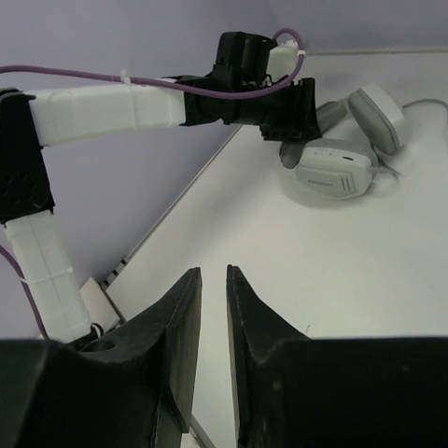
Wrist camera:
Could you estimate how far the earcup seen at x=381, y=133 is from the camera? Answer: 0.507 metres.
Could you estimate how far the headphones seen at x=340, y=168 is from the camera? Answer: 0.499 metres.
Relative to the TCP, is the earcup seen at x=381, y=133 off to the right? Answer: Yes.
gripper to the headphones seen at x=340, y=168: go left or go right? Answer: Right.
